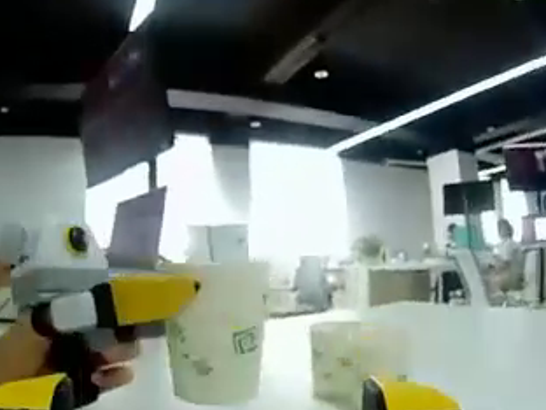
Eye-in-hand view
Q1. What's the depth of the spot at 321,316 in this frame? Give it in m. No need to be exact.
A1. It's 0.96 meters away.

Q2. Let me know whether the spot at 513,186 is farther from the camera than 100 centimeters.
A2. Yes

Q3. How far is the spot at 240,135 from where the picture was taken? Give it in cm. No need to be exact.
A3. Approximately 555 centimeters.

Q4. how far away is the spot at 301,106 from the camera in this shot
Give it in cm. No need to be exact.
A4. About 471 centimeters from the camera.

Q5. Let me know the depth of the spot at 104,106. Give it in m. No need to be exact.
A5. Looks like 1.03 meters.

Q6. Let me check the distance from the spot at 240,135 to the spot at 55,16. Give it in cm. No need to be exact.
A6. Roughly 342 centimeters.

